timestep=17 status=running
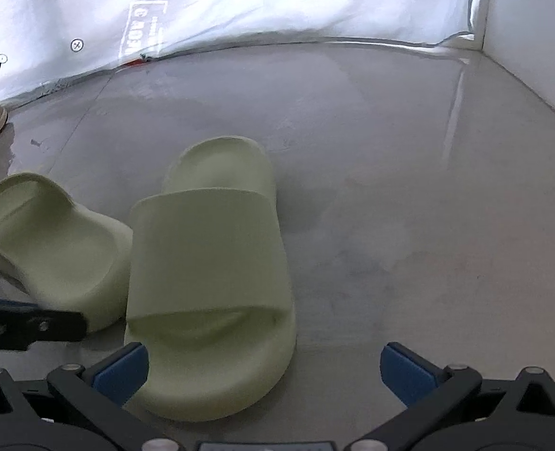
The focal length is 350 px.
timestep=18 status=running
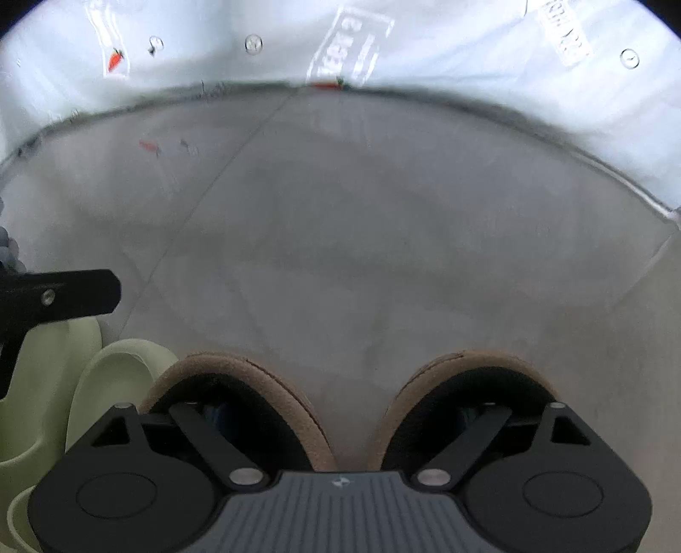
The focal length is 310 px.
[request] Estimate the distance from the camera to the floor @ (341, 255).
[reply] Along the camera's viewing axis, the floor @ (341, 255) is 18.8 cm out.
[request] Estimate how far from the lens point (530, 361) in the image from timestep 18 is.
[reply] The photo places point (530, 361) in the image from timestep 18 at a depth of 15.4 cm.
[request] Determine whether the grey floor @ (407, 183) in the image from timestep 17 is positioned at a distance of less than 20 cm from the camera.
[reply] No.
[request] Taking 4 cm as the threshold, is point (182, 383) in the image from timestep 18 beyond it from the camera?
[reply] Yes.
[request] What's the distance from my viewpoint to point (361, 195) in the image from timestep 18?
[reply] The camera is separated from point (361, 195) in the image from timestep 18 by 21.3 cm.
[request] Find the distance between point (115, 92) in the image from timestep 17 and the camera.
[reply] In camera coordinates, point (115, 92) in the image from timestep 17 has a depth of 52.8 cm.
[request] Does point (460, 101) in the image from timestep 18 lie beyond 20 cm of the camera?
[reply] Yes.
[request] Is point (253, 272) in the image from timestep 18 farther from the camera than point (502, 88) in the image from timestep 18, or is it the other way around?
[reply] Comparing point (502, 88) in the image from timestep 18 and point (253, 272) in the image from timestep 18, the more distant object is point (502, 88) in the image from timestep 18.
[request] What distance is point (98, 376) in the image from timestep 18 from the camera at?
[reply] The distance from the camera to point (98, 376) in the image from timestep 18 is 15.5 cm.
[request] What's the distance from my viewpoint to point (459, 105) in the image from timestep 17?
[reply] Point (459, 105) in the image from timestep 17 sits 45.1 cm from the camera.
